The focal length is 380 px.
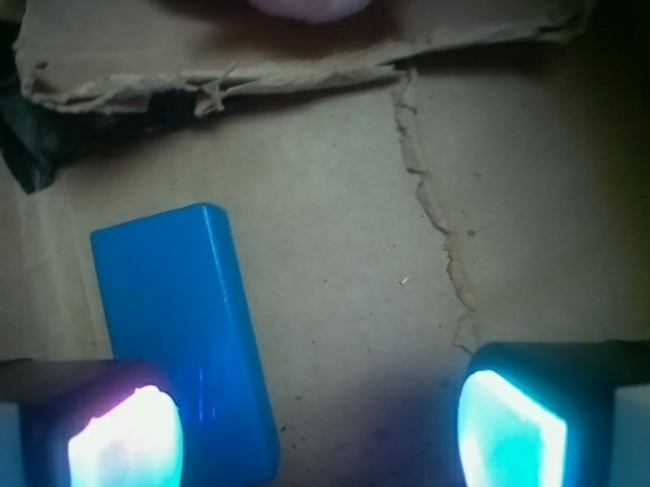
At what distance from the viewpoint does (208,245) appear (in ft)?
0.269

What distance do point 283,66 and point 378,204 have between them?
4.2cm

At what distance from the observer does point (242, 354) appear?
0.266 ft

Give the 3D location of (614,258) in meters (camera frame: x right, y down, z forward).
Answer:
(0.075, 0.004, 0.096)

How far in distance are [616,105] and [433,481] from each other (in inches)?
4.35

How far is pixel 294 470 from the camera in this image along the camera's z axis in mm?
90

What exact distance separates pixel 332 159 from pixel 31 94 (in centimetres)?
6.7

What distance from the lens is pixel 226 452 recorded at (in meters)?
0.078

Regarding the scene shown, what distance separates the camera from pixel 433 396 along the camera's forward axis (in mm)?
92

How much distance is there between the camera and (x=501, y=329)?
0.094m

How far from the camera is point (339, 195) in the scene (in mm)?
97

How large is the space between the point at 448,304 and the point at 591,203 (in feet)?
0.154

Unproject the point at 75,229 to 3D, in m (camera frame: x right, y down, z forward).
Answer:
(-0.066, -0.004, 0.094)

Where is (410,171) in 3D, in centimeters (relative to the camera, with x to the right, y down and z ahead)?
(2.2, -1.8, 9.8)

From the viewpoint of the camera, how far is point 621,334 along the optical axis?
0.094m

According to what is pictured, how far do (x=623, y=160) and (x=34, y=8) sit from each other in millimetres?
167

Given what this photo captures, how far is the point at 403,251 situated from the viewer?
9.6 centimetres

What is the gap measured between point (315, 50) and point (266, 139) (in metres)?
0.026
